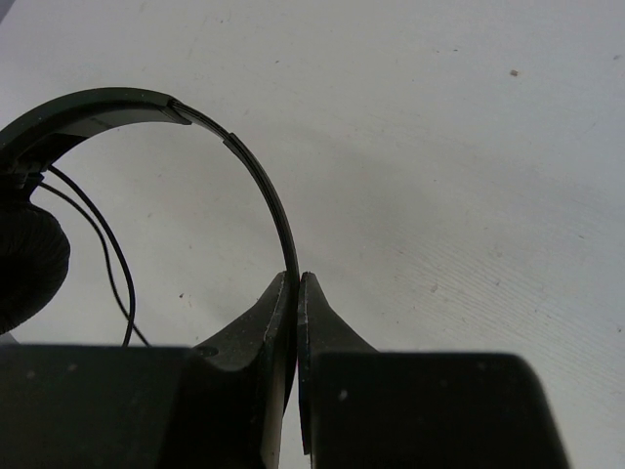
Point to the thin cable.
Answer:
(106, 256)

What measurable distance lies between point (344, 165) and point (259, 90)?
0.437 feet

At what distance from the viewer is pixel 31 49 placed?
54.4 centimetres

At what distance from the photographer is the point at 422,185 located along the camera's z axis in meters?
0.33

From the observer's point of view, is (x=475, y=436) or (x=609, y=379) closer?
(x=475, y=436)

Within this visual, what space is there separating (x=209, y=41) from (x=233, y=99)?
0.09 meters

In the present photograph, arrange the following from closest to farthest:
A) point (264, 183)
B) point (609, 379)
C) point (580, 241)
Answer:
point (264, 183), point (609, 379), point (580, 241)

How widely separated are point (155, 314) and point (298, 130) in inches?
9.12

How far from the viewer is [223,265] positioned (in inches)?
14.57

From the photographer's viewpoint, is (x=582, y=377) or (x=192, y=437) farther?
(x=582, y=377)

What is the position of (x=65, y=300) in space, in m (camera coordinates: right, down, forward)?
(-0.275, 0.067, 0.421)

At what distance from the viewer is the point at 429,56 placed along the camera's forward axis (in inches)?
13.85

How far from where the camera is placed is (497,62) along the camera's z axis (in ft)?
1.08

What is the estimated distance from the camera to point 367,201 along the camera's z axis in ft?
1.11

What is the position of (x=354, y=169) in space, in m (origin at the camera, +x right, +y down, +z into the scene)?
(0.038, -0.065, 0.350)

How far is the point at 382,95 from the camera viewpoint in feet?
1.17

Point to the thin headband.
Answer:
(256, 176)

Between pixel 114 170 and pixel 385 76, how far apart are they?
1.045ft

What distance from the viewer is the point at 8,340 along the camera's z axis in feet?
1.43
